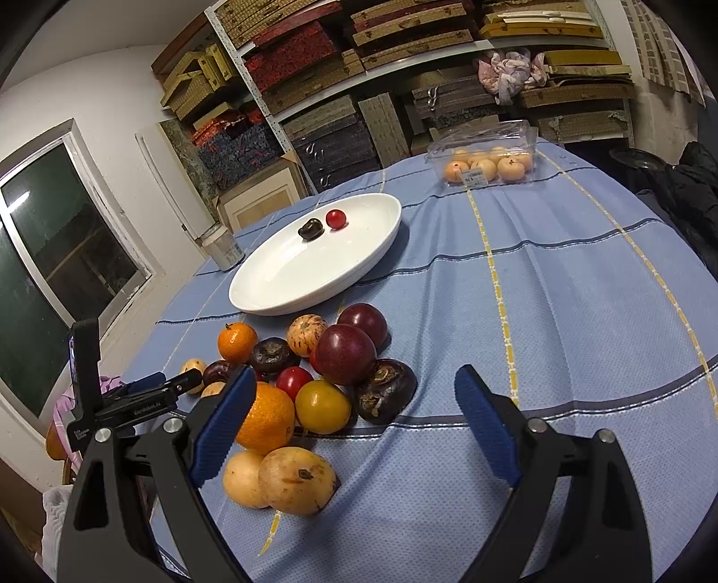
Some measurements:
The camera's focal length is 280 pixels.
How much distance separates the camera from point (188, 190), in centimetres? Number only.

140.0

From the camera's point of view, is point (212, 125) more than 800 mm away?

Yes.

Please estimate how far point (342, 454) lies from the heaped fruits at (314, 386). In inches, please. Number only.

2.0

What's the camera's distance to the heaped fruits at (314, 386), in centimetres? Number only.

17.8

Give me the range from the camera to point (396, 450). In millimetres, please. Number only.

151

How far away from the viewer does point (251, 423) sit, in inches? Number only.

6.0

